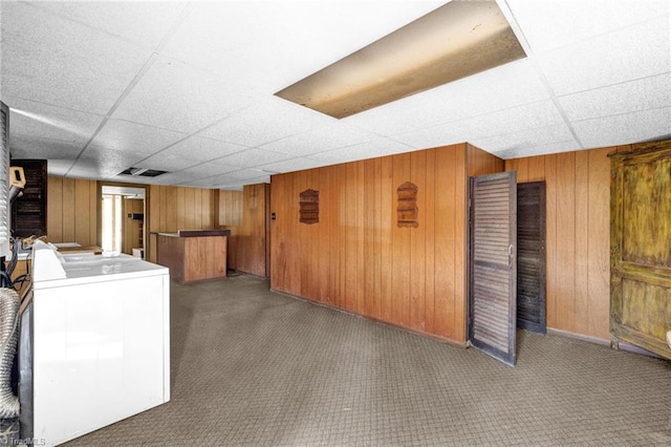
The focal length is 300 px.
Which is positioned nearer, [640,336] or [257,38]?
[257,38]

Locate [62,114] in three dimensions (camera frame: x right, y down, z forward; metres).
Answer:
(-2.09, -0.83, 2.27)

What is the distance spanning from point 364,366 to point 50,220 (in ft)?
21.9

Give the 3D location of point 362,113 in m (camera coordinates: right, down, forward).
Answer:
(0.21, -0.84, 2.28)

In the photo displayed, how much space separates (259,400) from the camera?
217 cm

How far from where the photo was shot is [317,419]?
6.48ft

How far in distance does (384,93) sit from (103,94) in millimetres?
1810

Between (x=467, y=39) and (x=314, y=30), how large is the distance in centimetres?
69

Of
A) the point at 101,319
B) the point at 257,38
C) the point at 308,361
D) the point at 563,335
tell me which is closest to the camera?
the point at 257,38

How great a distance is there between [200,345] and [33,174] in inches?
111

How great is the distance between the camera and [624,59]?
1457 mm

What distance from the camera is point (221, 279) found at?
6551 millimetres

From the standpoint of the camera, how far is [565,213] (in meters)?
3.48

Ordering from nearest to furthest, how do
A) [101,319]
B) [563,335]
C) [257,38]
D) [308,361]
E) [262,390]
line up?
[257,38] → [101,319] → [262,390] → [308,361] → [563,335]

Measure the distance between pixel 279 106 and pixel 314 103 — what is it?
0.26m

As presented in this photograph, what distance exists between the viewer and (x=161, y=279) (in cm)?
212

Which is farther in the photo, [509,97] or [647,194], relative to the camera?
[647,194]

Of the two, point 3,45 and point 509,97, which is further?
point 509,97

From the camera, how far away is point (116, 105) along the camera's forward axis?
210 cm

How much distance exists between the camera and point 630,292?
298 cm

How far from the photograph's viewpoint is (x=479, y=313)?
3.07 meters

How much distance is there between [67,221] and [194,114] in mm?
5707

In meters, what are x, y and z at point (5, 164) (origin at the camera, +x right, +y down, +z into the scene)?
(-2.35, -0.42, 2.11)
